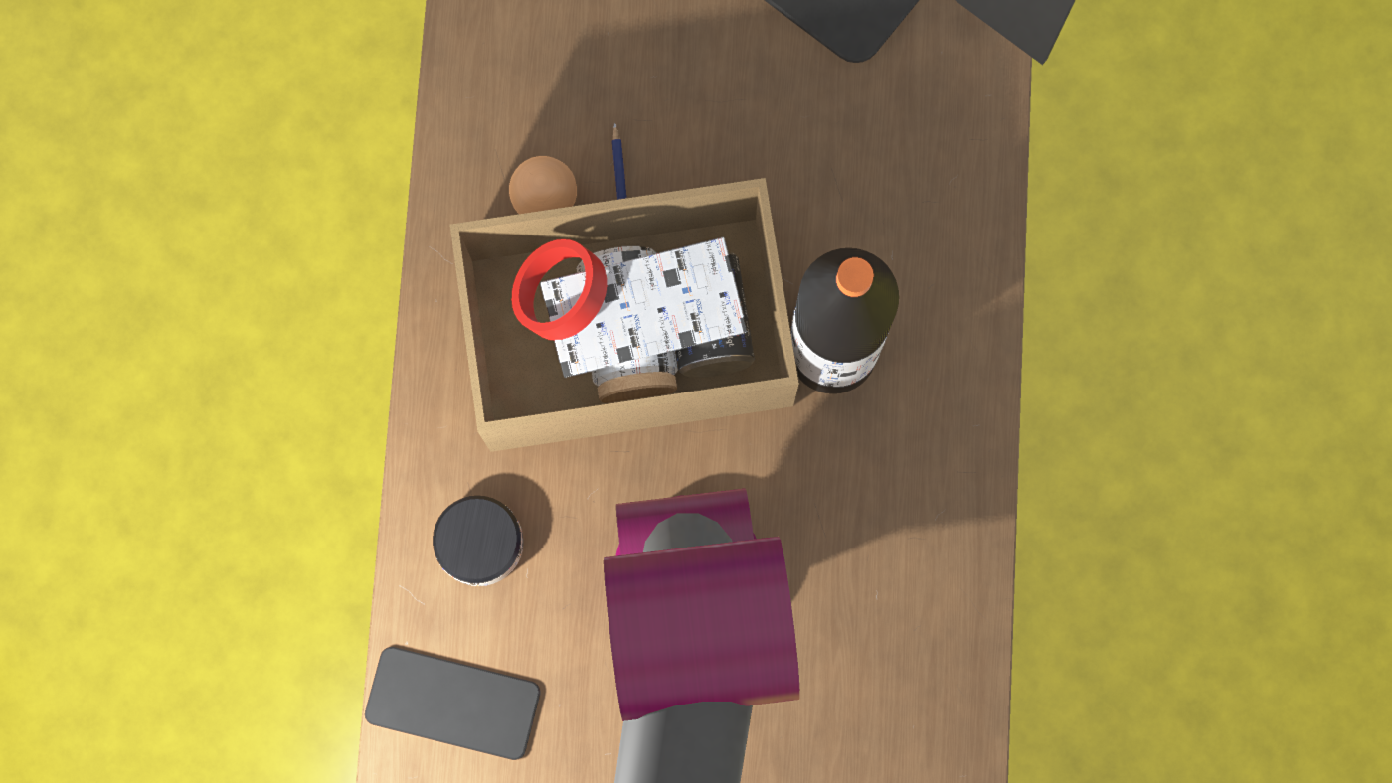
Query: Need depth of the ball @ x=542, y=185 from the camera. Tell me briefly.
Result: I'd say 2.02 metres.
Query: By what amount is pixel x=1191, y=371 deeper than pixel x=667, y=296? Tell me briefly.
Result: Depth difference is 1.00 metres.
Query: Camera-to-box @ x=650, y=307 range? Tell me briefly.
Result: 1.95 metres from the camera.
Query: I'd like the distance from the camera to the bottle @ x=842, y=319. Tell me briefly.
Result: Looks like 1.79 metres.
Query: What's the range from the camera to pixel x=486, y=769? Tell me briefly.
Result: 1.98 metres, roughly.
Query: Am I right that pixel x=767, y=706 is closer to the camera than pixel x=258, y=112, or not?
Result: Yes.
Query: How far does the camera sit from pixel x=758, y=355? Tell me briefly.
Result: Roughly 2.05 metres from the viewpoint.
Query: Pixel x=779, y=366: more than 2.6 metres from the lens or not?
Result: No.
